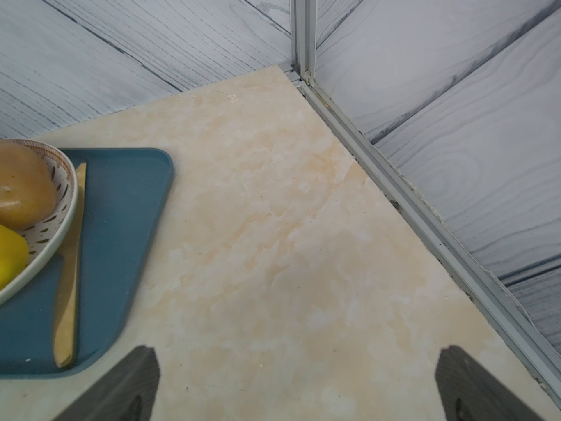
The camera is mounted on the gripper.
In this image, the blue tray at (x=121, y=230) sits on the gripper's left.
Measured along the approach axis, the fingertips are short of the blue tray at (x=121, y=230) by 16.6 centimetres.
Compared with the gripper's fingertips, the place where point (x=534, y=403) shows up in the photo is lower.
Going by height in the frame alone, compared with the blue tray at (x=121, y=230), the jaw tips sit lower.
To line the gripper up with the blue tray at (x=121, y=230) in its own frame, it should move 18.7 centimetres to the left and 7.0 centimetres down.
